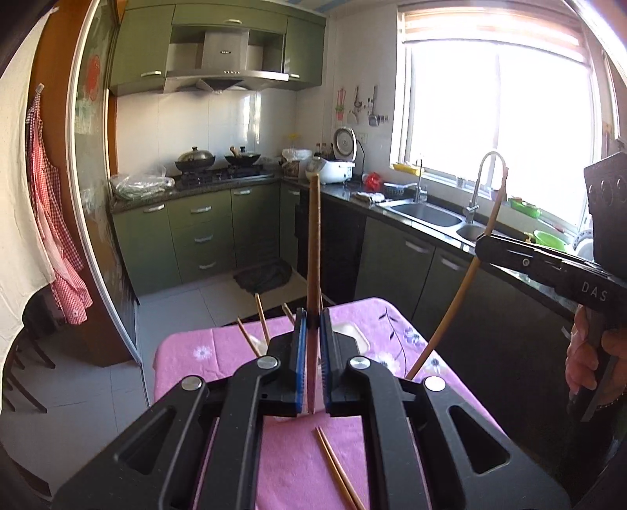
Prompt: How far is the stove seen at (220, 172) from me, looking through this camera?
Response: 177.3cm

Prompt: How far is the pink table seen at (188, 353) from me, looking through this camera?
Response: 43.8cm

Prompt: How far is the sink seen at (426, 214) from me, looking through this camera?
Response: 127.3cm

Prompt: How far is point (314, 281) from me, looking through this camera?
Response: 12.5cm

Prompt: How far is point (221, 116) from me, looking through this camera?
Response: 176.3cm

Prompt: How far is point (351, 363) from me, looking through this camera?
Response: 7.8cm

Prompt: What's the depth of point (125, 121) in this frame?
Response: 127.6cm

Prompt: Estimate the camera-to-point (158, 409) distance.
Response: 5.0cm

